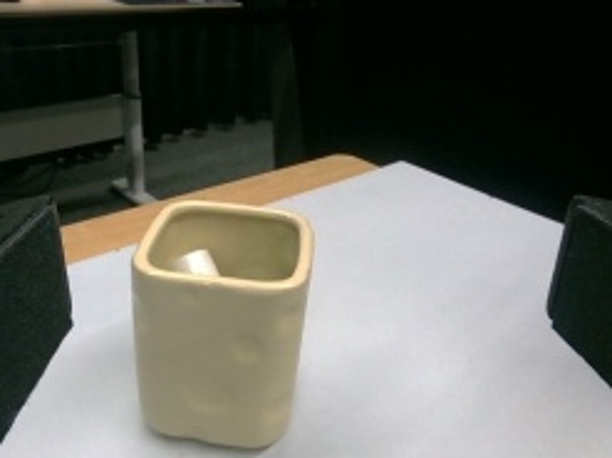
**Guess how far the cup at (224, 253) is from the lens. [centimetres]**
It's about 31.2cm away.

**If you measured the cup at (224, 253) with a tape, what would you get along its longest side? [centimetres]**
It measures roughly 12.6cm.

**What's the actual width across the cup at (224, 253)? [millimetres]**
About 77mm.

